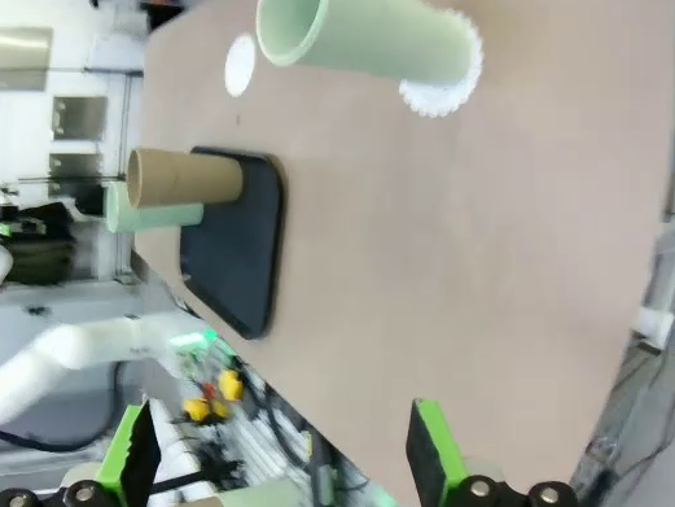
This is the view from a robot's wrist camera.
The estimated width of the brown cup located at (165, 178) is seven centimetres.
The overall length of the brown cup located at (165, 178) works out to seventeen centimetres.
